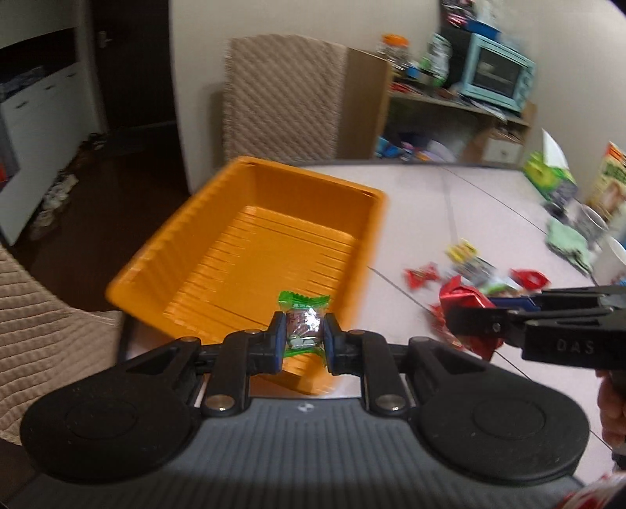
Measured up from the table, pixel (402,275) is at 0.0 centimeters.
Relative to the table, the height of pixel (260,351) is 17.2 centimeters.
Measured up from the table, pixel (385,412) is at 20.2 centimeters.
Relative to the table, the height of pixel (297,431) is 20.3 centimeters.
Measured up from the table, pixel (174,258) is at 4.3 centimeters.
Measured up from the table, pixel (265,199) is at 2.3 centimeters.
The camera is 26.6 centimeters above the table.
